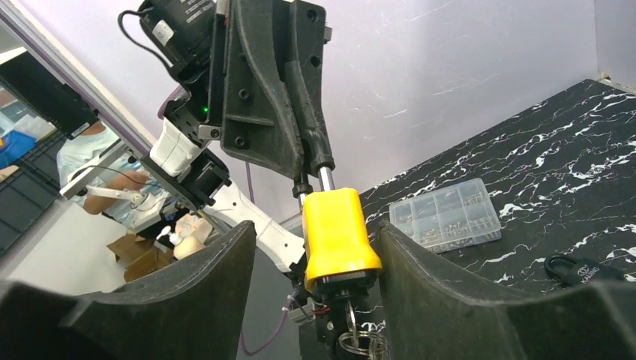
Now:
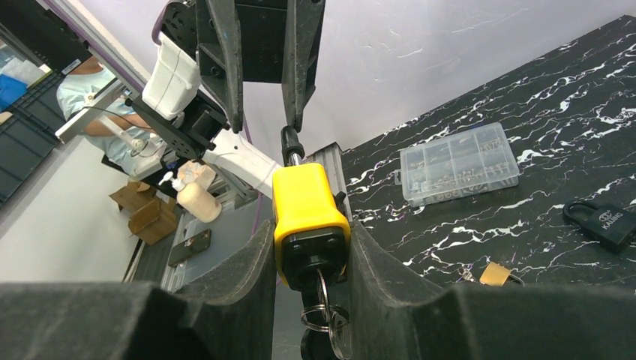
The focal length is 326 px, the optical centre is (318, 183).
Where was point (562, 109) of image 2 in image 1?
[538, 165]
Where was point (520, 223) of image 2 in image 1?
[505, 276]
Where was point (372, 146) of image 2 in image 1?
[364, 199]
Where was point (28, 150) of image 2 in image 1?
[30, 202]
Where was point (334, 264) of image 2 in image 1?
on the gripper
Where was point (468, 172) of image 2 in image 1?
[454, 226]
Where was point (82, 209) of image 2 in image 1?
[79, 260]
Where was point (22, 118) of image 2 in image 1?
[28, 171]
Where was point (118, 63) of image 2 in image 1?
[124, 127]
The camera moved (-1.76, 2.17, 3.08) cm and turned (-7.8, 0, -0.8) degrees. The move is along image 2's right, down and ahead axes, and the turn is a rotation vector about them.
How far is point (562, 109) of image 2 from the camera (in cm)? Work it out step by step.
Match in image 1: (538, 165)
Lens distortion: small
Corrected for the turn = (538, 165) rotated by (7.8, 0, 0.8) degrees = (542, 123)
Disparity in x = 542 − 562 = -20 px
Pixels from centre = 542 − 318 = 224 px
Depth = (focal length × move right − pixels from centre × move ahead) / disparity = (326 × (-1.76) − 224 × 3.08) / (-20) = (-573.76 − 689.92) / (-20) = -1263.68 / (-20) = 63.2 cm
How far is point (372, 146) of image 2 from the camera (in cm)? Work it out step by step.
Match in image 1: (364, 199)
Lens distortion: small
Corrected for the turn = (364, 199) rotated by (7.8, 0, 0.8) degrees = (364, 155)
Disparity in y = 155 − 146 = 9 px, too small to triangulate
Depth ≈ 83.5 cm
